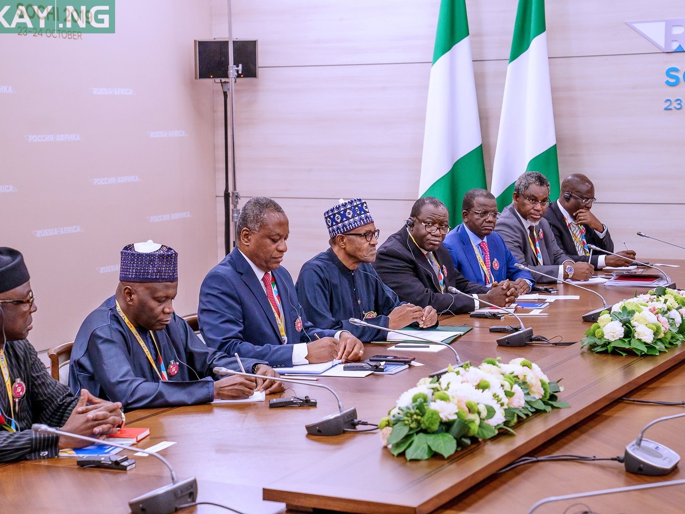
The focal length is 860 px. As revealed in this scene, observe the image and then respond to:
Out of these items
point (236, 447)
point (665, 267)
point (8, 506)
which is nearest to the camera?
point (8, 506)

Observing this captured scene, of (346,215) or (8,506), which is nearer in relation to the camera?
(8,506)

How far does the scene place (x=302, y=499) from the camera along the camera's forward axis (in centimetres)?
184

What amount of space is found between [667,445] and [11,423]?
178 cm

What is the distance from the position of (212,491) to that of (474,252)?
11.5ft

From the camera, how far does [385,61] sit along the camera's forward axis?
7.16 meters

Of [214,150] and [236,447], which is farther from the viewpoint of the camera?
[214,150]

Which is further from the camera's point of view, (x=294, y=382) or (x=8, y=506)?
(x=294, y=382)

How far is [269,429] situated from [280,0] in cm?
572

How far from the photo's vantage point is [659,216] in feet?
21.5

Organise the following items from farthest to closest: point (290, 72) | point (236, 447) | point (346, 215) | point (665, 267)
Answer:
point (290, 72) > point (665, 267) > point (346, 215) > point (236, 447)

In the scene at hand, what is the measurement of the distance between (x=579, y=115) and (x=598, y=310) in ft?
10.2

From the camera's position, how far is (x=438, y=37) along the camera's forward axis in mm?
6700

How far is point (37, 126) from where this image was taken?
5.93 m

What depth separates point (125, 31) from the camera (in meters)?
6.64

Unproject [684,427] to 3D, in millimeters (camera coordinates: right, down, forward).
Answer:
(963, 479, 2421)

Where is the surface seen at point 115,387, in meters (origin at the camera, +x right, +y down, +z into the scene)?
(-0.70, 0.40, 2.66)

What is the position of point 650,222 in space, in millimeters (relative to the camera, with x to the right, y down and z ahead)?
(2362, -266, 6595)

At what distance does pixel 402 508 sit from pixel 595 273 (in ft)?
14.3

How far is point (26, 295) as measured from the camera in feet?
7.79

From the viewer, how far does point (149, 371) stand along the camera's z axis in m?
2.88

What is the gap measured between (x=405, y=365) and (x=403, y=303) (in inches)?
37.7

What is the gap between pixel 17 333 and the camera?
2.35 metres
